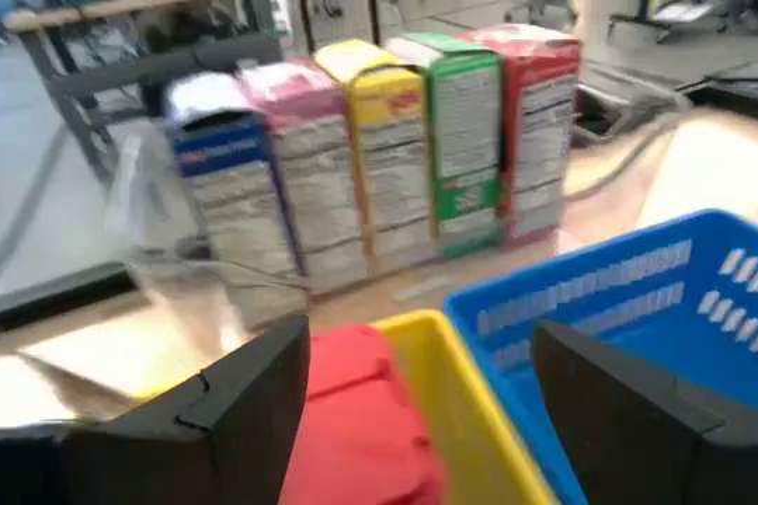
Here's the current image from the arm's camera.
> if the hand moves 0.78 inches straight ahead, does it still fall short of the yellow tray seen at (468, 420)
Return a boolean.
true
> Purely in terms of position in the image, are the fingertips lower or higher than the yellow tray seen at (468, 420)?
higher
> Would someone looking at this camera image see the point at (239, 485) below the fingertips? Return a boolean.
true
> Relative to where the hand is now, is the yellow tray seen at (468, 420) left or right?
right
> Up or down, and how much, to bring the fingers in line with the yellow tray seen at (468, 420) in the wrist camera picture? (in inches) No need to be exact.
down by 2 inches
